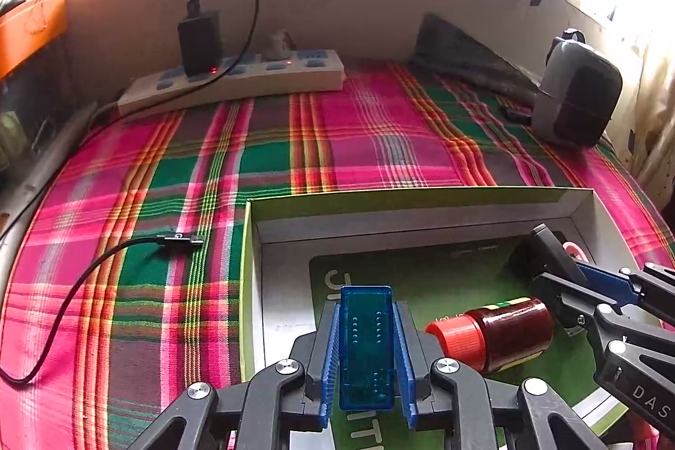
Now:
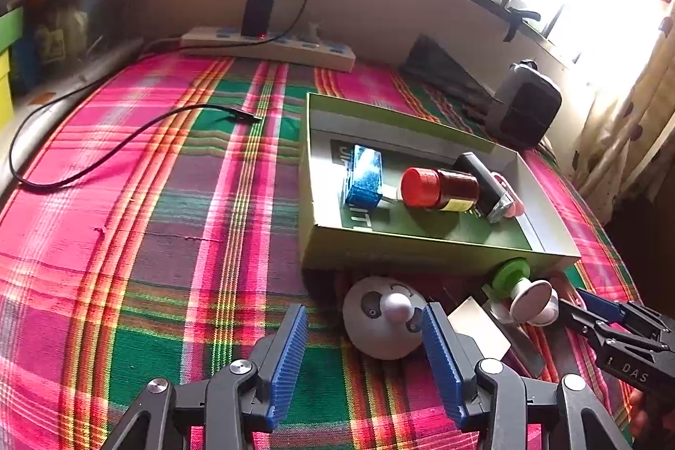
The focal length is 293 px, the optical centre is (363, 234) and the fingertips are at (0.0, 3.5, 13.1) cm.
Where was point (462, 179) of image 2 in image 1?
[522, 319]
